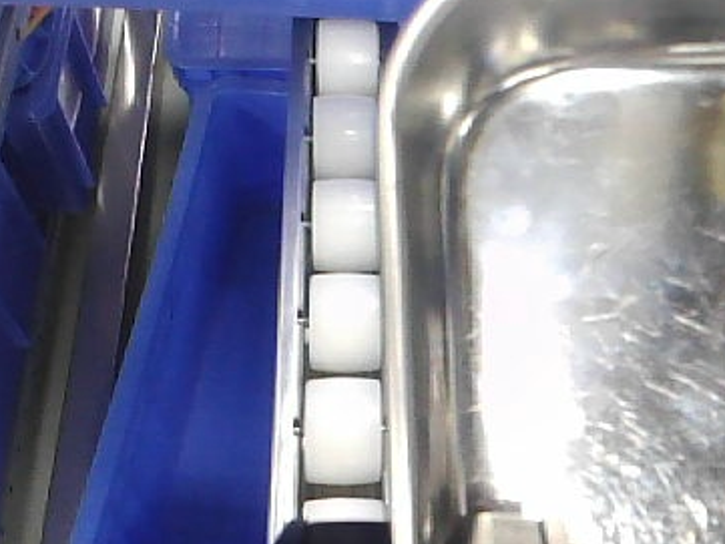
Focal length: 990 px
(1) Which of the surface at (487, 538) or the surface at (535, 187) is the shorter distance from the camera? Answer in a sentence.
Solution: The surface at (487, 538) is nearer.
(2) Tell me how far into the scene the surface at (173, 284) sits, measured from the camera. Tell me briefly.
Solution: Around 70.6 cm.
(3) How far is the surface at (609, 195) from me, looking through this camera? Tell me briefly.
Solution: About 17.6 cm.
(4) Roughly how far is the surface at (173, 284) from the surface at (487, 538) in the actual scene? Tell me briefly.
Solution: Around 62.1 cm.
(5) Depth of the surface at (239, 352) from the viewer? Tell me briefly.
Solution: Roughly 85.7 cm from the viewpoint.
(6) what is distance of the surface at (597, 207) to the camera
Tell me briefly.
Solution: Close to 17.5 cm.
